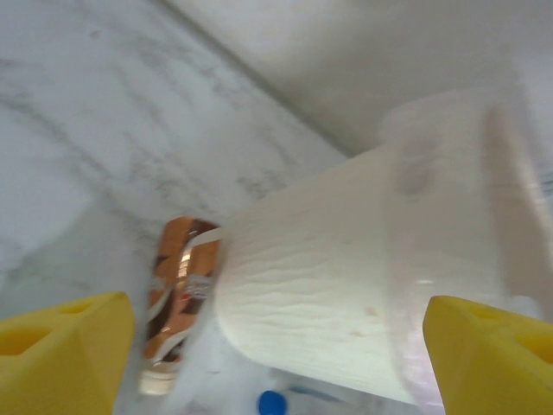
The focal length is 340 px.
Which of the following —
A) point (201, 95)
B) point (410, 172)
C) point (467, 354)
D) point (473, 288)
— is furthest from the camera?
point (201, 95)

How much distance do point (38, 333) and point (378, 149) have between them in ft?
0.886

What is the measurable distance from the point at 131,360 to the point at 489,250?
31.2 centimetres

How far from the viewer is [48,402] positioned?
6.3cm

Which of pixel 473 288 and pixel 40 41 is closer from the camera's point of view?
pixel 473 288

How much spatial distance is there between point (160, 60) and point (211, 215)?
0.202 metres

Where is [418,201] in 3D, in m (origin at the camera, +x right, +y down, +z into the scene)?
(0.091, -0.003, 0.214)

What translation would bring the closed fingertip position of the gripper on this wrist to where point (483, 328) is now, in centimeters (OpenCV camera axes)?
(4.3, -0.4, -2.4)

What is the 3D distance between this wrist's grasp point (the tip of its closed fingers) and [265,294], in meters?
0.228

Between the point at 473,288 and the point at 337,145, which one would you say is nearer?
the point at 473,288

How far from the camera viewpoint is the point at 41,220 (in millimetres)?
292

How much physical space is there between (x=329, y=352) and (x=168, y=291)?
0.152 m

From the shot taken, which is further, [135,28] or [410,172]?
[135,28]

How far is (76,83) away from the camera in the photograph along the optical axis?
339 millimetres

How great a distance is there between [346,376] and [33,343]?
0.260 meters

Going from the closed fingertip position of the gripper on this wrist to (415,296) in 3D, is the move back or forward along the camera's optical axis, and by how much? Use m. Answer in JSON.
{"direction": "forward", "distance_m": 0.110}

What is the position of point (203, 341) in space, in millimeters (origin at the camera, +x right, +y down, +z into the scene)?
(-80, 151, 373)

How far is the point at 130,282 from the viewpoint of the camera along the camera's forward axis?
0.334m

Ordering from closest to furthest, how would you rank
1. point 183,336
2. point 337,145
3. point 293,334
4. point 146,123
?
point 293,334 < point 183,336 < point 146,123 < point 337,145

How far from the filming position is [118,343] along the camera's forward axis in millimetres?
88

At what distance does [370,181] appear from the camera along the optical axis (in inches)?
10.24

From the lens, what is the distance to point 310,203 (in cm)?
30.6

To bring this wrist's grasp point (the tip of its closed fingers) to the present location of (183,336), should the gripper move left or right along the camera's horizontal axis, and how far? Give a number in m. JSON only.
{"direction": "left", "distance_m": 0.088}

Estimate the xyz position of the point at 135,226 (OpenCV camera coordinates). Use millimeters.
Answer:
(-145, 21, 349)

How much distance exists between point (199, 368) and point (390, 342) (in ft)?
0.749

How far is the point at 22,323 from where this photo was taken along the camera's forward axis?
73 millimetres

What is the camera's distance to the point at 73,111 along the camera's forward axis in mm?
331
